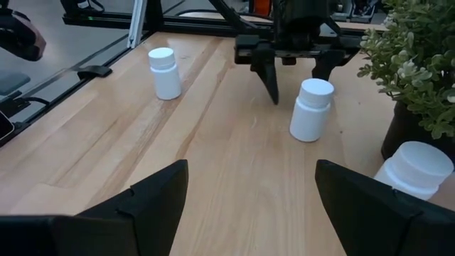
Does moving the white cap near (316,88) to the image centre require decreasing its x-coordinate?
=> yes
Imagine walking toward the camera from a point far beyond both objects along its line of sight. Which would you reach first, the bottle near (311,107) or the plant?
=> the bottle
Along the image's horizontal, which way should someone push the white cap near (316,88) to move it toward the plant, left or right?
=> right
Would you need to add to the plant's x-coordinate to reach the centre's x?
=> no
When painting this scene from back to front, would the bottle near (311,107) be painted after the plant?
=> no
